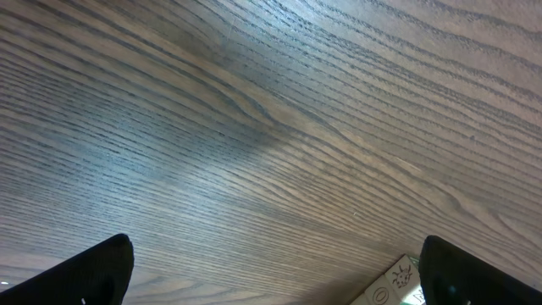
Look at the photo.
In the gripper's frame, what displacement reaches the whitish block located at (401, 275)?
12.1 centimetres to the right / 14.2 centimetres down / 10.8 centimetres forward.
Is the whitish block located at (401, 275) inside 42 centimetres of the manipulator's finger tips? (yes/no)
Yes.
